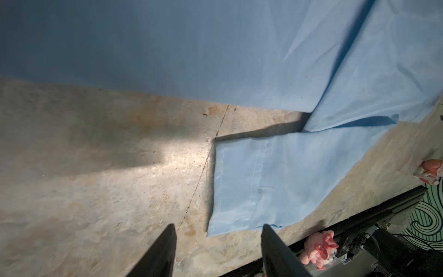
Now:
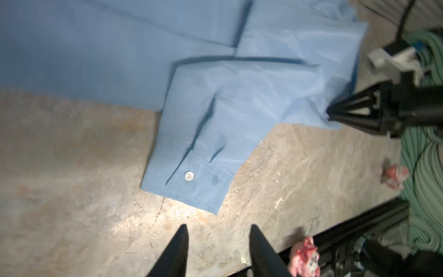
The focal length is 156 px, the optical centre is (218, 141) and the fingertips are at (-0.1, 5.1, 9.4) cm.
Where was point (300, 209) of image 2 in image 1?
[329, 204]
